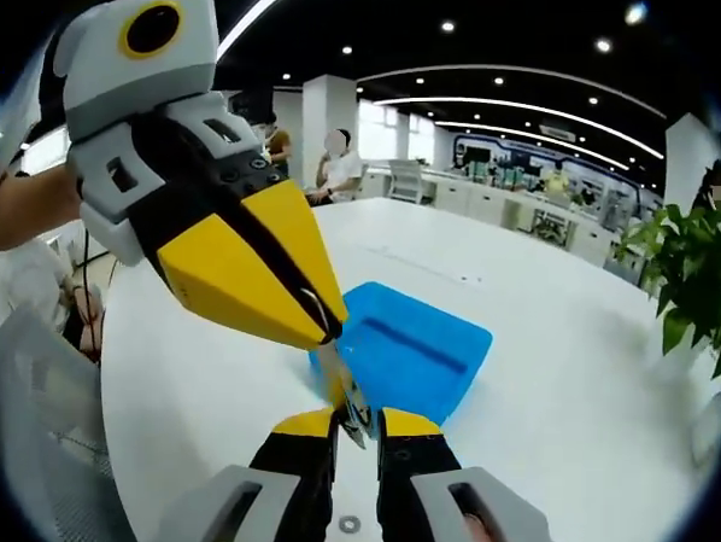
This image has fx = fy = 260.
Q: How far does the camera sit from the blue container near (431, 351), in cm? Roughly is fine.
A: around 28 cm
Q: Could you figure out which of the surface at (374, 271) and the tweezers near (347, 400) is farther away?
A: the surface at (374, 271)
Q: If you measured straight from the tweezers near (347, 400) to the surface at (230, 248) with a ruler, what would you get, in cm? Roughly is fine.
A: around 7 cm
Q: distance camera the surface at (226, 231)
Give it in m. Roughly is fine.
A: around 0.06 m
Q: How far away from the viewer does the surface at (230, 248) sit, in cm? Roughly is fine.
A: around 6 cm
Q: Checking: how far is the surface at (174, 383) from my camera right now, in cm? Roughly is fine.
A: around 21 cm
